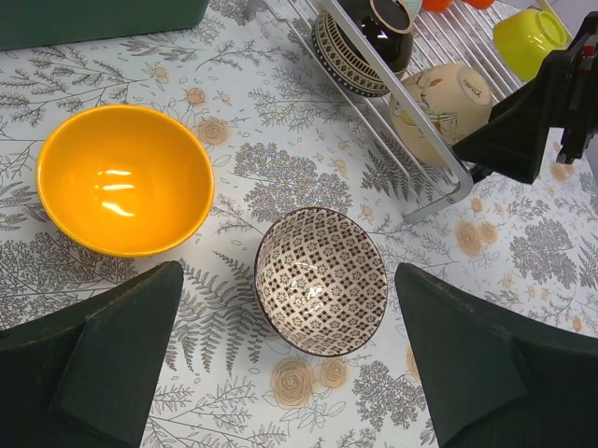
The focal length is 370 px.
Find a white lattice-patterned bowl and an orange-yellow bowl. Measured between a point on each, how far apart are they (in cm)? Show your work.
White lattice-patterned bowl: pixel (320, 280), depth ≈ 33.6 cm
Orange-yellow bowl: pixel (124, 177), depth ≈ 28.0 cm
Difference across the image ≈ 17.8 cm
Depth difference = 33.6 - 28.0 = 5.6 cm
Straight-line distance = sqrt(difference across the image^2 + depth difference^2) = sqrt(17.8^2 + 5.6^2) = 18.7 cm
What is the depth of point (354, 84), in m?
0.37
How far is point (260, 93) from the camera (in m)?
0.39
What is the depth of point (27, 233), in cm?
26.0
